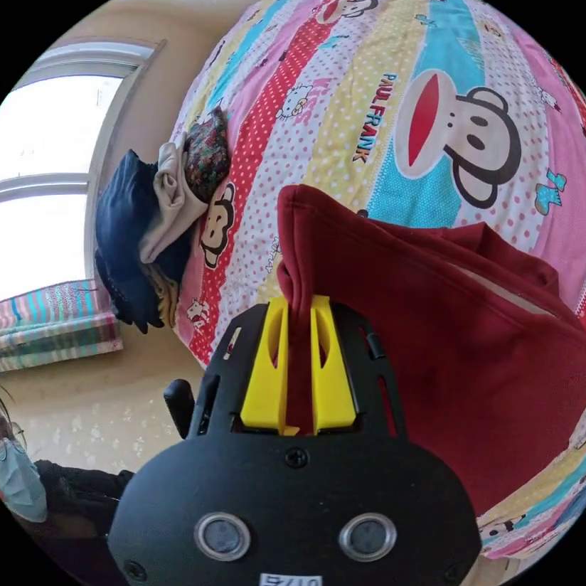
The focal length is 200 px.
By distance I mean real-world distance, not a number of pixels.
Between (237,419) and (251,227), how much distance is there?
1.213ft

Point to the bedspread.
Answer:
(381,98)

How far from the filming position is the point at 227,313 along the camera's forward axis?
460 millimetres

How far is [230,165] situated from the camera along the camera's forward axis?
41.1 centimetres

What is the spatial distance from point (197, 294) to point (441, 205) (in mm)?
615

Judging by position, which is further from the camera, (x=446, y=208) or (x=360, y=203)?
(x=360, y=203)

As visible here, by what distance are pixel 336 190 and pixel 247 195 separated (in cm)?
20.1

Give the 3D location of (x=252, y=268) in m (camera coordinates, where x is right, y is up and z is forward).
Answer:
(-0.080, 0.049, 0.387)

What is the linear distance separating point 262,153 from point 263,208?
0.120 meters

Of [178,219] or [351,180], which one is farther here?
[178,219]

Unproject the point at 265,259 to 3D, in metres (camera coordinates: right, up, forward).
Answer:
(-0.051, 0.063, 0.362)

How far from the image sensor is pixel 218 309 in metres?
0.488

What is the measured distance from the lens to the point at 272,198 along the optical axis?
33.8 centimetres

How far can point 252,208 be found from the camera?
0.373 m

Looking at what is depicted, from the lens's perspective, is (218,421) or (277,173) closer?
(218,421)

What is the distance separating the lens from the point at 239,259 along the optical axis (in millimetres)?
414

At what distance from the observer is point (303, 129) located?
27.1 cm

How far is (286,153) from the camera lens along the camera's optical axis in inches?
11.94

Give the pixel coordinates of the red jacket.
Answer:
(452, 354)
